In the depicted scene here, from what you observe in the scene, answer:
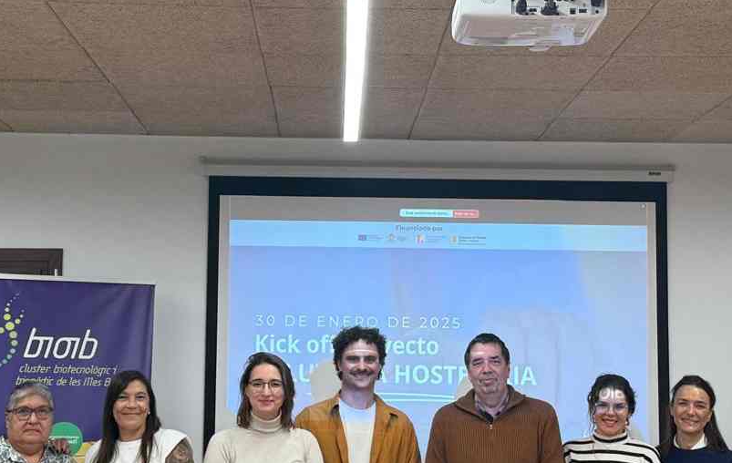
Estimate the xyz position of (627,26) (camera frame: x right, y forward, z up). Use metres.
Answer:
(0.89, 3.80, 0.69)

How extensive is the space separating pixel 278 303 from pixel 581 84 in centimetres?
183

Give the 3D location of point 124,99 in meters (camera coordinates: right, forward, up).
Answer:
(-1.05, 4.87, 0.57)

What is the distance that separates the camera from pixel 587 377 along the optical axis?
5.35 meters

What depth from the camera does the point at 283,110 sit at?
503 centimetres

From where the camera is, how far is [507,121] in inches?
203

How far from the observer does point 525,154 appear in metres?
5.61

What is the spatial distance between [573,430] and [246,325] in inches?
66.2

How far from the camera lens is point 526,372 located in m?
5.34

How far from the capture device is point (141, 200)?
18.1ft

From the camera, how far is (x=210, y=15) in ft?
12.3

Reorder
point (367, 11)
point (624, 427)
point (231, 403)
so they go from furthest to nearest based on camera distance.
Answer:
1. point (231, 403)
2. point (624, 427)
3. point (367, 11)

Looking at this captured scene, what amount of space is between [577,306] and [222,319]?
1.75 metres

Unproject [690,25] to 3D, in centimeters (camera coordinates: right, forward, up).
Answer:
(111, 379, 70)

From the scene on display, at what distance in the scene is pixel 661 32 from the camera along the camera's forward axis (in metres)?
3.85

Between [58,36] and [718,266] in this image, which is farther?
[718,266]

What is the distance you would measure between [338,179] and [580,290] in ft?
4.35

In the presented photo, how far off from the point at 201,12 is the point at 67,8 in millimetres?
442

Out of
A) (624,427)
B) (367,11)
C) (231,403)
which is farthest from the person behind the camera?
(231,403)

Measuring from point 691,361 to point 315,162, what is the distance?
2128 millimetres

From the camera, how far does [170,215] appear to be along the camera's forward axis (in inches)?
216

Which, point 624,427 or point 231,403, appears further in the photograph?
point 231,403

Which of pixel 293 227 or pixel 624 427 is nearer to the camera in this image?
pixel 624 427
